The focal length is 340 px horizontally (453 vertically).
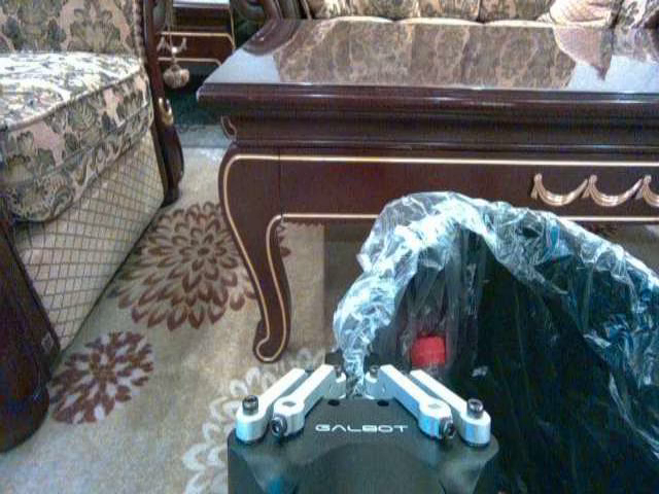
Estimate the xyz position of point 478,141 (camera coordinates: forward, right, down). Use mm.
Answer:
(627, 271, -148)

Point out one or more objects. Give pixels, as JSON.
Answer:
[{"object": "red cap", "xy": [428, 352]}]

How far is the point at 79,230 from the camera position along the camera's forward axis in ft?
2.690

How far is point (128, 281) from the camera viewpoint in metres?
1.035

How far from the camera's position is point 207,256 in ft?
3.722

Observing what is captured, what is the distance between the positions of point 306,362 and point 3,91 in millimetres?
772

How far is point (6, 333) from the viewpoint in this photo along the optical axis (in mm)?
624

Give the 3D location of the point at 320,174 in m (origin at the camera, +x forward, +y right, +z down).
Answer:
(0.644, -0.026, -0.104)

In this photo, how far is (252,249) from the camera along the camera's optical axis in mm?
704

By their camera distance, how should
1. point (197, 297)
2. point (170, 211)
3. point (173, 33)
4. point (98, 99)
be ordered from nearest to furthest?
point (98, 99), point (197, 297), point (170, 211), point (173, 33)

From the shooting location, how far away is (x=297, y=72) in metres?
0.623

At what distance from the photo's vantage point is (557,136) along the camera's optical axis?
626 millimetres

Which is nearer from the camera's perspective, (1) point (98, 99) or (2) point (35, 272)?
(2) point (35, 272)

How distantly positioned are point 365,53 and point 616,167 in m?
0.551

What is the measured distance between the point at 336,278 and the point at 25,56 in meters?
0.978

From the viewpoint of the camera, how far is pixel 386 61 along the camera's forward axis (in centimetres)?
72.5

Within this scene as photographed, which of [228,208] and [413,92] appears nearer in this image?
[413,92]

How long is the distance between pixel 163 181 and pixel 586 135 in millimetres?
1316
